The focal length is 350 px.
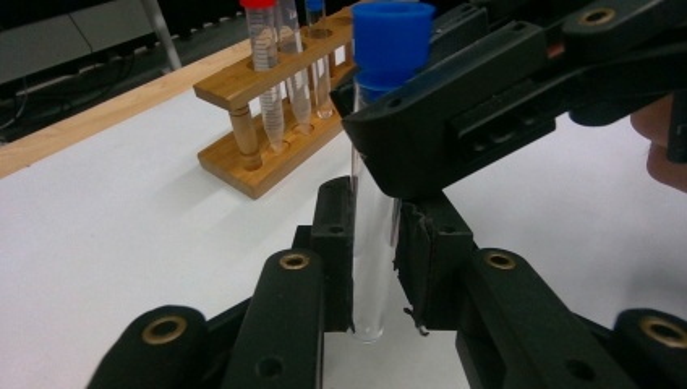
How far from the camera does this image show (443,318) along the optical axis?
0.08m

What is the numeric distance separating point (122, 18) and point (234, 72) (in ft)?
5.20

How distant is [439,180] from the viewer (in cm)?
8.0

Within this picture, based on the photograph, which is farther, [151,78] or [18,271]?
[151,78]

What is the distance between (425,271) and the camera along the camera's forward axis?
0.256 ft

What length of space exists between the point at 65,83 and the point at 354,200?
7.121 ft

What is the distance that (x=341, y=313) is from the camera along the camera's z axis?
8.3cm

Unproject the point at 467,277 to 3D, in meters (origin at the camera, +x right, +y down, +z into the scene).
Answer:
(0.026, 0.017, 0.072)

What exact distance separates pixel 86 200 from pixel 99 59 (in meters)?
1.96

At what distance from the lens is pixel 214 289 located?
215mm

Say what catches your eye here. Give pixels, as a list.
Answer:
- clear test tube (373,243)

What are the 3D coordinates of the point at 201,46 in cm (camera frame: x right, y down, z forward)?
(-80.6, -85.2, 200.2)

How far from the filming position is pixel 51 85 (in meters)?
1.69

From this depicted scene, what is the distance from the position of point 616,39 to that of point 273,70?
0.20 metres

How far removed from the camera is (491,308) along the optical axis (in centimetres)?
6.0

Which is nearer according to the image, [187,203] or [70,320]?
[70,320]

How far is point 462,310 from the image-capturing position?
75 mm

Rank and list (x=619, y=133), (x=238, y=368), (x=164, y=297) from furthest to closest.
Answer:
(x=619, y=133) → (x=164, y=297) → (x=238, y=368)
